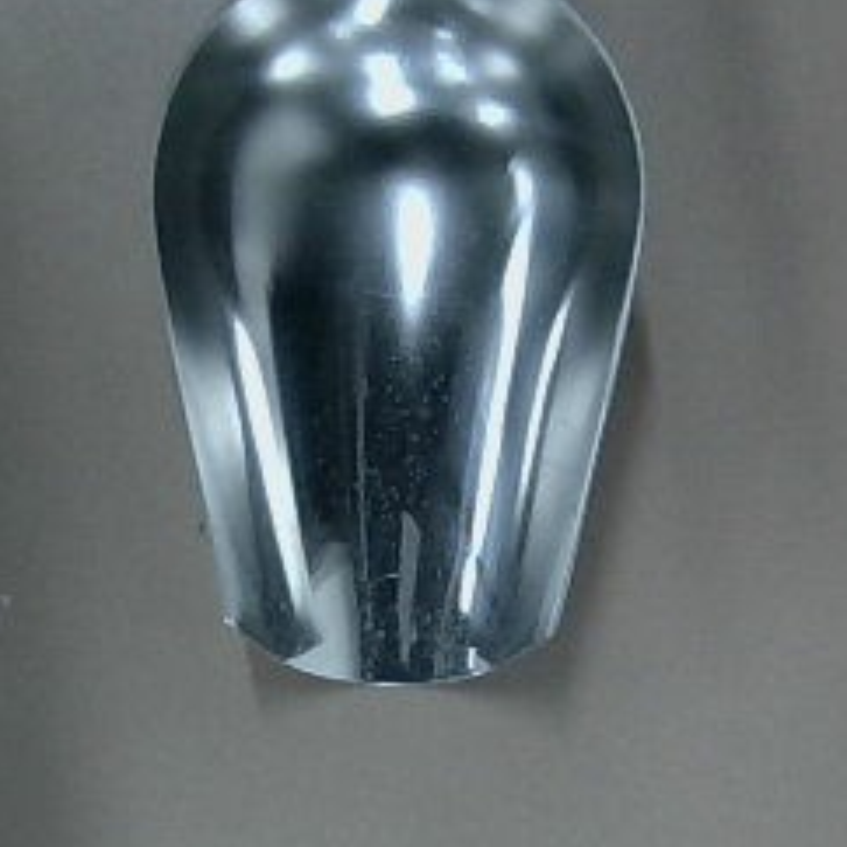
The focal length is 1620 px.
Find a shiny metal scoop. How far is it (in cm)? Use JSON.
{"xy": [404, 145], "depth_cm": 31.2}
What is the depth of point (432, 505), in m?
0.328
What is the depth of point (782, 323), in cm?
35.5
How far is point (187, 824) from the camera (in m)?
0.354
